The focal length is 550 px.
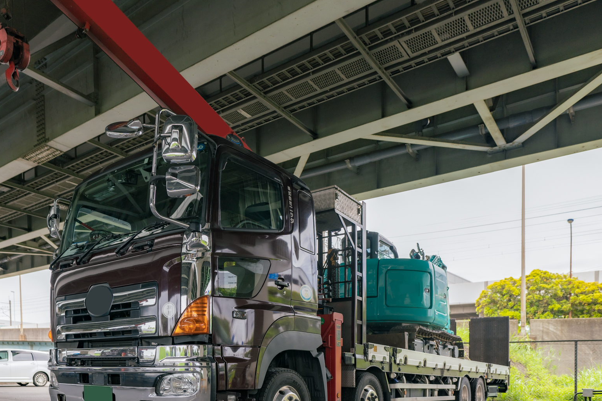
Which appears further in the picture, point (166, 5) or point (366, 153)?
point (366, 153)

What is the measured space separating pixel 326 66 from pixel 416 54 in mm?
1260

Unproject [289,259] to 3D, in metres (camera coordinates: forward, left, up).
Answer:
(5.22, 0.11, -0.56)

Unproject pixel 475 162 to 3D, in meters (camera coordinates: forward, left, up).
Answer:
(10.09, -3.11, 0.69)

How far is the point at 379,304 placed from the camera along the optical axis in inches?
291

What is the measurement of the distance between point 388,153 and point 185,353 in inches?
282

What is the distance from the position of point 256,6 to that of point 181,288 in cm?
356

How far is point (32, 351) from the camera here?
19833 millimetres

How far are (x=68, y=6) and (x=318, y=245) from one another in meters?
3.77

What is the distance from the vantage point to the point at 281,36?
20.7 feet

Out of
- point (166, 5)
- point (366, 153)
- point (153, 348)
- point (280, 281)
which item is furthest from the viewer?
point (366, 153)

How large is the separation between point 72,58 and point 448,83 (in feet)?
18.9

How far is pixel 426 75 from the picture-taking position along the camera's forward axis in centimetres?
827

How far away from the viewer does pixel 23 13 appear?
6077mm

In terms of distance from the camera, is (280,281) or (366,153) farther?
(366,153)

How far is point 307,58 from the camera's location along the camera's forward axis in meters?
7.69

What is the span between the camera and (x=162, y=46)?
735cm

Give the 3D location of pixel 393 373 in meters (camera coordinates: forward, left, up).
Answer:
(6.81, -1.12, -2.10)

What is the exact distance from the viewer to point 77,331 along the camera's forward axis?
481 cm

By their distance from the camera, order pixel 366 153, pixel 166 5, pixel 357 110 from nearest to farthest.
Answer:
pixel 166 5
pixel 357 110
pixel 366 153

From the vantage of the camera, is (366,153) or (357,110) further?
(366,153)

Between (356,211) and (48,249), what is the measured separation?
1549 cm

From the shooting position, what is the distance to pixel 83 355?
4.71 meters
